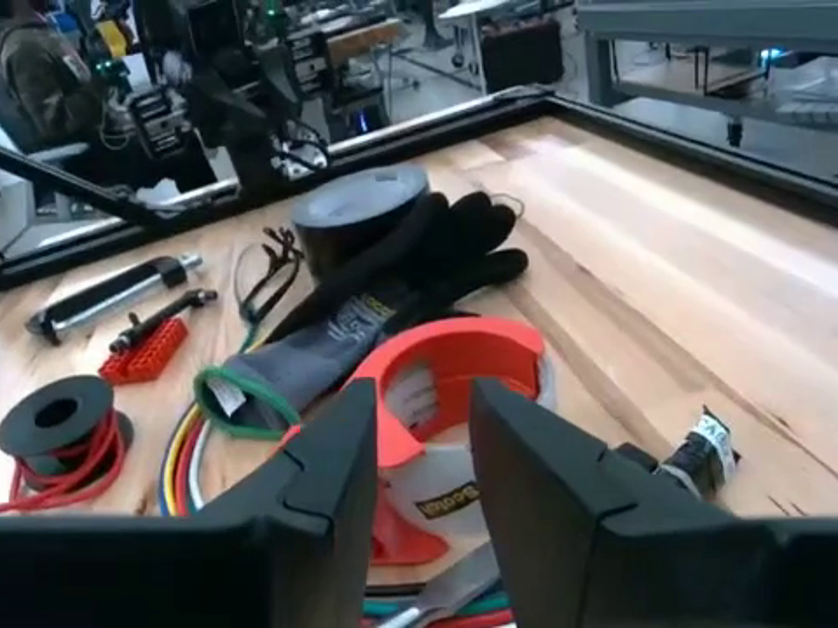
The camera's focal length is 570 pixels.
The camera is separated from the black spool seen at 49,424 by 13.6 in.
In the pointing direction, the distance still to close between the jaws and the red tape dispenser seen at 423,367 is 5.9 in.
The TCP must translate sideways to align with the black spool seen at 49,424, by 8.1 in to the left.
Relative to where the jaws point in the wrist view, the black spool seen at 49,424 is 5.2 in down.
